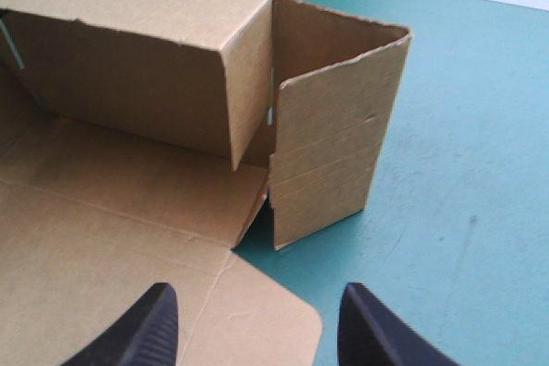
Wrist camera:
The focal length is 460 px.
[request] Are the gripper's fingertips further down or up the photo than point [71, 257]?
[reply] down
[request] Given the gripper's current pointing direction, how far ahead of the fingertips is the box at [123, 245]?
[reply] 27.8cm
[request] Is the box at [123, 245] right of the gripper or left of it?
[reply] left
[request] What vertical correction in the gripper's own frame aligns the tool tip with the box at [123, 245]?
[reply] down: 12.1cm
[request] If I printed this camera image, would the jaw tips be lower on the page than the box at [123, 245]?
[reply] yes
